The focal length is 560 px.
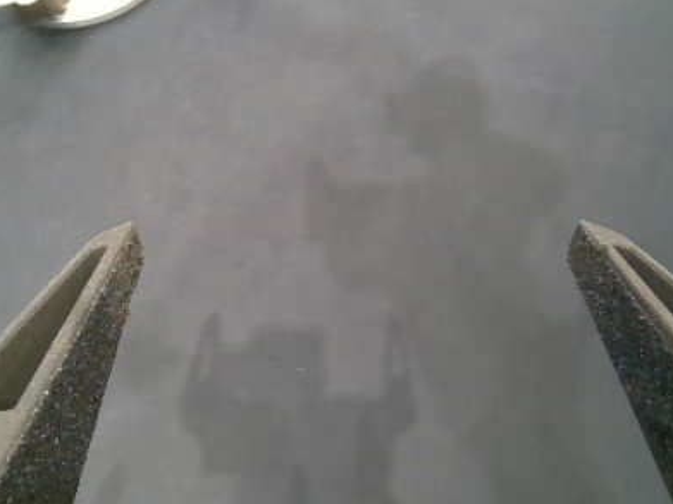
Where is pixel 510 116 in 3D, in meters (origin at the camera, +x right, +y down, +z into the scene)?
(0.105, -0.083, 0.349)

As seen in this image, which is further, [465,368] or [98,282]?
[465,368]

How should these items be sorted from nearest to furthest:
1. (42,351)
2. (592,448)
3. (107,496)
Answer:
(42,351) → (107,496) → (592,448)

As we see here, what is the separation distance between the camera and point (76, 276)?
10.2cm

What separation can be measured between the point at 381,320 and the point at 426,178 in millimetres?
90

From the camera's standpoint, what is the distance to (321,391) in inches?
12.62

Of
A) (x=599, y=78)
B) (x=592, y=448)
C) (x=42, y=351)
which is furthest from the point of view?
(x=599, y=78)

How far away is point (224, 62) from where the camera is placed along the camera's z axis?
33.8 cm

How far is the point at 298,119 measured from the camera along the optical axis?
13.30 inches

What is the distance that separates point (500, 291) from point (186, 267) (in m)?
0.185

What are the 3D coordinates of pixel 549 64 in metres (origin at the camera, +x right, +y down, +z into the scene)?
(0.131, -0.116, 0.355)

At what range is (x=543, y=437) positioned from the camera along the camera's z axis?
329mm

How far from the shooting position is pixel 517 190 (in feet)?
1.129

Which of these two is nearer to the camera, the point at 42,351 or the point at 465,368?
the point at 42,351

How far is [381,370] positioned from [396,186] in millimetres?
109

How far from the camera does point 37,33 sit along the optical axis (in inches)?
13.00

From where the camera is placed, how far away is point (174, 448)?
0.310 metres

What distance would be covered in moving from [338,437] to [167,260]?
0.142 meters

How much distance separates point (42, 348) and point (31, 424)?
0.019 meters

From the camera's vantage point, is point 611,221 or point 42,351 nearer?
point 42,351

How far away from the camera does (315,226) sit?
33.1 cm

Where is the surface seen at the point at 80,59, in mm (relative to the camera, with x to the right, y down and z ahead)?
(-155, -117, 331)

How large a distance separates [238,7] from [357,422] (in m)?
0.259
